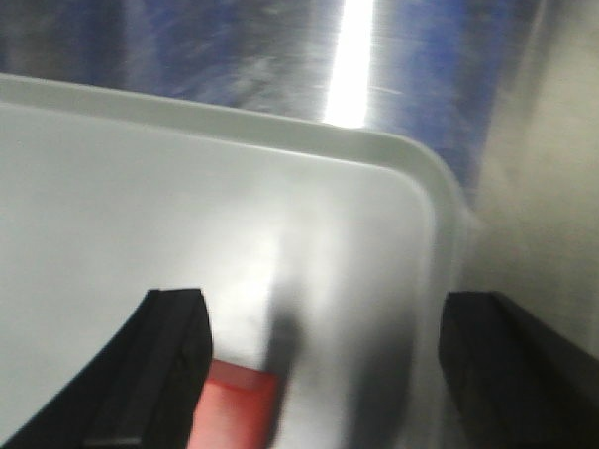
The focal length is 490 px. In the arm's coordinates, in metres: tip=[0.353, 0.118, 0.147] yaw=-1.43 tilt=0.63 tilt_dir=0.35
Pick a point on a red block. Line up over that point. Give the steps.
Red block: pixel (234, 409)
Where the gripper would land: (339, 319)
Error right in the image ≈ -0.031 m
Error up in the image ≈ -0.029 m
Image right, in the arm's axes = (cos(yaw), sin(yaw)) = (cos(-1.43), sin(-1.43)) = (0.140, -0.990)
Image up, in the arm's axes = (-sin(yaw), cos(yaw)) = (0.990, 0.140)
Move = error right × image right + error up × image up = -0.031 × (0.140, -0.990) + (-0.029) × (0.990, 0.140) = (-0.033, 0.027) m
Goal = tip + move = (0.353, 0.118) + (-0.033, 0.027) = (0.320, 0.145) m
Distance to move = √((-0.033)² + 0.027²) = 0.043 m
Lined up before moving (within 0.02 m)? 0.043 ≥ 0.02, so no
